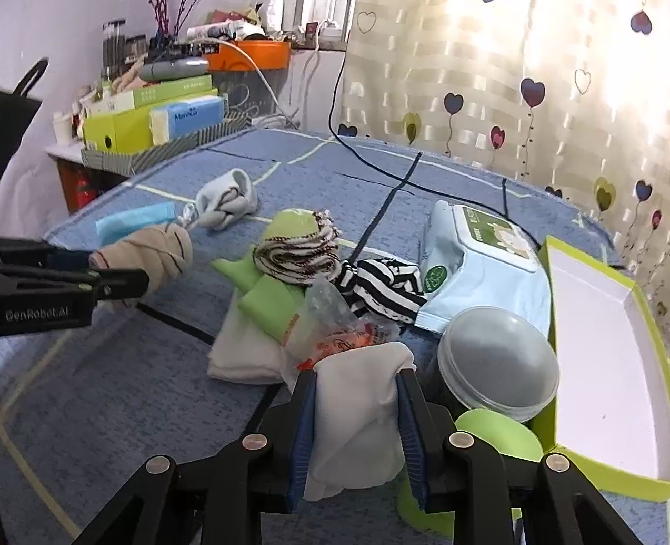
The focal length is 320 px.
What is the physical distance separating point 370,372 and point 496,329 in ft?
0.286

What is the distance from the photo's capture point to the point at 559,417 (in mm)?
173

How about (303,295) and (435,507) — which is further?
(303,295)

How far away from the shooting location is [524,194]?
1.619ft

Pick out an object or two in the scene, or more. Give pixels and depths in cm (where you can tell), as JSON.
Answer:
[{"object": "crinkly snack packet", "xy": [339, 334], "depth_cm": 18.5}, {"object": "white cloth", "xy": [355, 419], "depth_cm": 10.3}, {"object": "clear domed lid", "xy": [497, 360]}, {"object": "open green box", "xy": [613, 366], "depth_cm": 21.2}]

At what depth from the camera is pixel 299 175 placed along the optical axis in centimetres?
43.0

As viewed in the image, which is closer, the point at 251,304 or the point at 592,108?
the point at 251,304

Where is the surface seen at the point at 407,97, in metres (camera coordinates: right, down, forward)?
(0.145, -0.367, 0.593)

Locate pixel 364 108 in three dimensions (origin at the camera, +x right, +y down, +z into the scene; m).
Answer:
(0.059, -0.355, 0.634)

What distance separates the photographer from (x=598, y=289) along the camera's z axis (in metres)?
0.309

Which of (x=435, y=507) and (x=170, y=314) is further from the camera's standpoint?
(x=170, y=314)

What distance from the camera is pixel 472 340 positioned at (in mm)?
154

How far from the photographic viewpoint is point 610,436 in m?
0.155

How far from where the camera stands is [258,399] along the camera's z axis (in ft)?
0.576

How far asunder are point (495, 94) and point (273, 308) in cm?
63.4

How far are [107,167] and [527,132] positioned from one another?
0.845 m

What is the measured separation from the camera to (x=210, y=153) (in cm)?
48.7

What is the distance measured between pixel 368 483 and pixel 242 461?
6.2cm
